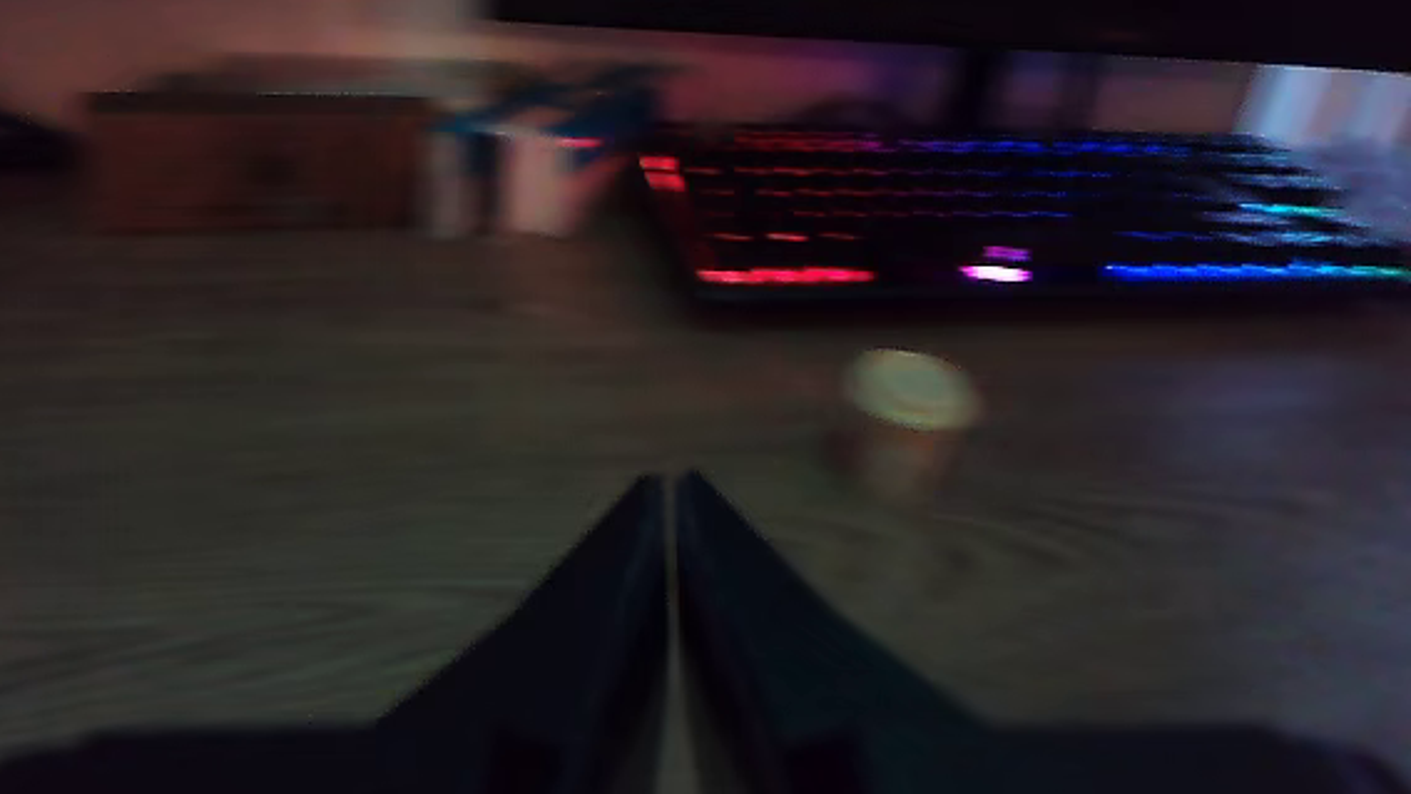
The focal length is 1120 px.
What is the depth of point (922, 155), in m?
0.54
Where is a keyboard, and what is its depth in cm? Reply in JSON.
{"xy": [772, 212], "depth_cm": 48.1}
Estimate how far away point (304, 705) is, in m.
0.28
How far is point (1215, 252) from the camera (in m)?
0.50
